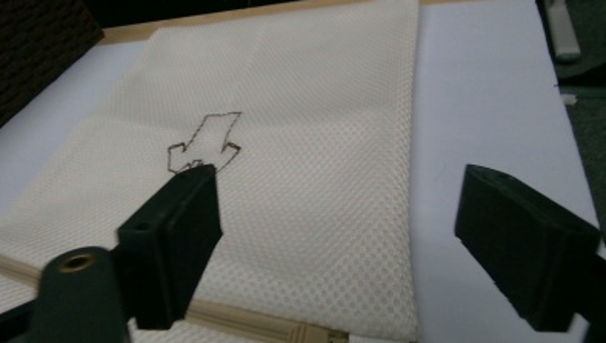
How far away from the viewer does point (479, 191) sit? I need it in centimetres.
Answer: Approximately 8.7 cm.
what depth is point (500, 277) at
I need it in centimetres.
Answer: It's about 8.0 cm away.
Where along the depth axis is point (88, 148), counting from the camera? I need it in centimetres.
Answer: Estimated at 28.4 cm.
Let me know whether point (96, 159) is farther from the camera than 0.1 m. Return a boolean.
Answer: True
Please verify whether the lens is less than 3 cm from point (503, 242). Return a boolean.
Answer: False
